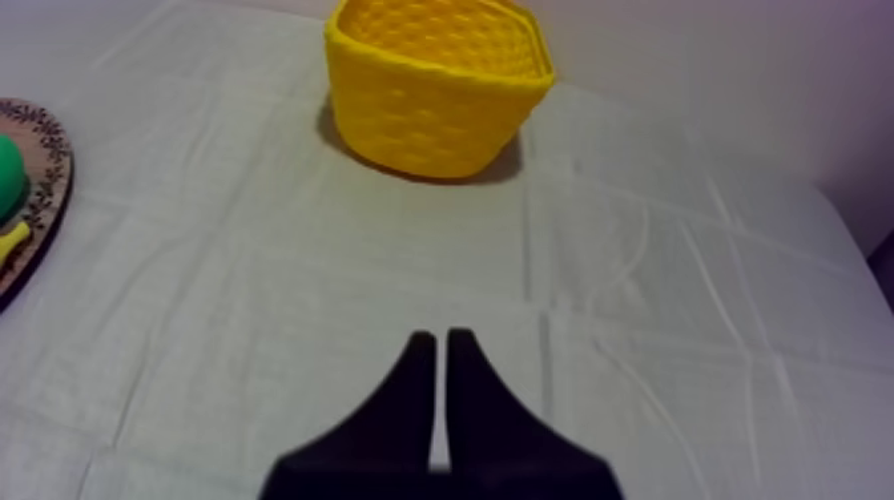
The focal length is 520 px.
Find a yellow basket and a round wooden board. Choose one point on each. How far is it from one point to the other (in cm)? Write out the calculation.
Yellow basket: pixel (442, 77), depth ≈ 33.1 cm
Round wooden board: pixel (29, 124), depth ≈ 31.8 cm
Gap across the image ≈ 35.6 cm
Depth gap = 33.1 - 31.8 = 1.3 cm
Straight-line distance = √(gap across the image² + depth gap²) = √(35.6² + 1.3²) = 35.6 cm
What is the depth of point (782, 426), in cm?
33.4
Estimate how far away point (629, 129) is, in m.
0.577
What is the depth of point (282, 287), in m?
0.303
